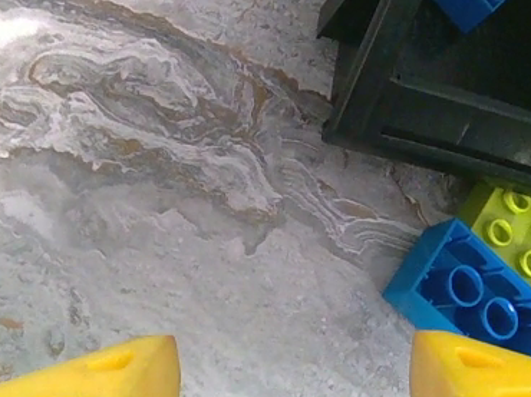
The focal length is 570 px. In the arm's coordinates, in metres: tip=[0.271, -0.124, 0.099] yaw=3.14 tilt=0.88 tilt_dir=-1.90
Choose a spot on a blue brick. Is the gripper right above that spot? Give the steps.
Blue brick: pixel (471, 285)
Where the gripper would land: (189, 368)
Gap right in the picture ≈ 0.088 m
Gap up in the picture ≈ 0.026 m
Picture right, in the arm's axes = (cos(yaw), sin(yaw)) = (cos(3.14), sin(3.14)) = (-1.000, 0.002)
Picture up, in the arm's axes = (-sin(yaw), cos(yaw)) = (-0.002, -1.000)
Move = gap right × picture right + gap up × picture up = 0.088 × (-1.000, 0.002) + 0.026 × (-0.002, -1.000) = (-0.088, -0.026) m
New position = tip + move = (0.271, -0.124) + (-0.088, -0.026) = (0.183, -0.150) m
Distance to move = √((-0.088)² + (-0.026)²) = 0.092 m
Lined up (within 0.02 m)? 0.092 ≥ 0.02, so no
